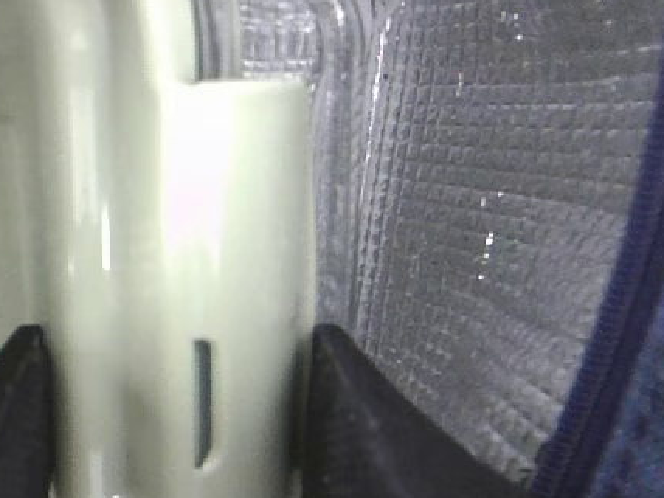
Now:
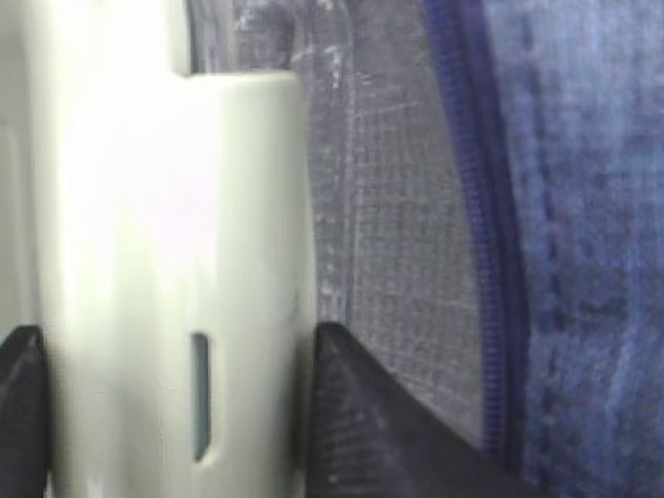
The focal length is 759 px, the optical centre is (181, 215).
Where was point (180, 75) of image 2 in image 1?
moved
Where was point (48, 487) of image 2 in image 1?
moved
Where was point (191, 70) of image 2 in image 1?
moved
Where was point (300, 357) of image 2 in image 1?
on the gripper
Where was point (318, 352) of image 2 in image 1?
on the gripper
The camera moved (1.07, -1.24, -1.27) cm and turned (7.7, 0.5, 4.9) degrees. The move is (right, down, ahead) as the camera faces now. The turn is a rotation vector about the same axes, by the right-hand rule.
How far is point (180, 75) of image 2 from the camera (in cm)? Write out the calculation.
In image 1: it moved, so can't triangulate
Depth ≈ 9.8 cm
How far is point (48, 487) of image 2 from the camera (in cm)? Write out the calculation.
In image 1: it moved, so can't triangulate
Depth ≈ 10.8 cm
